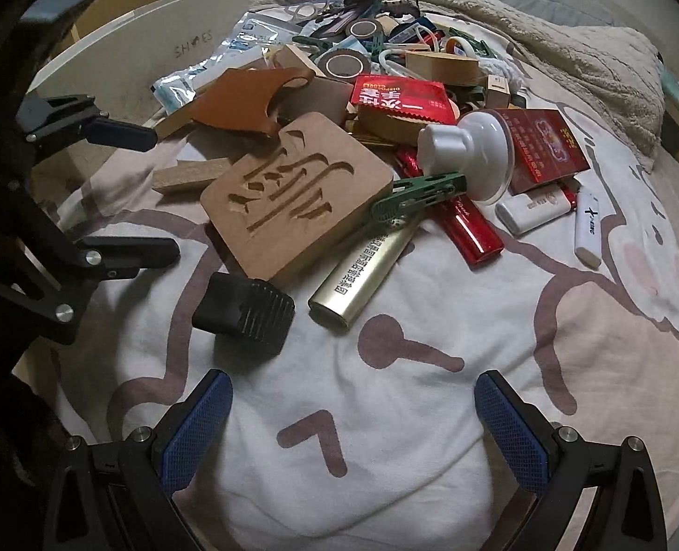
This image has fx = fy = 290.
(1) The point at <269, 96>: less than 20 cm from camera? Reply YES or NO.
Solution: YES.
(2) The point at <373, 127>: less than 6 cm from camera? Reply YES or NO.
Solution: NO.
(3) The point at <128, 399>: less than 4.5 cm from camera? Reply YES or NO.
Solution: NO.
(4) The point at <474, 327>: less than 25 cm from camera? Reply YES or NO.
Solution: YES.
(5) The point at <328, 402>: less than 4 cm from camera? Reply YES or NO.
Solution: NO.
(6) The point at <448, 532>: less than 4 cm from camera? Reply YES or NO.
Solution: NO.
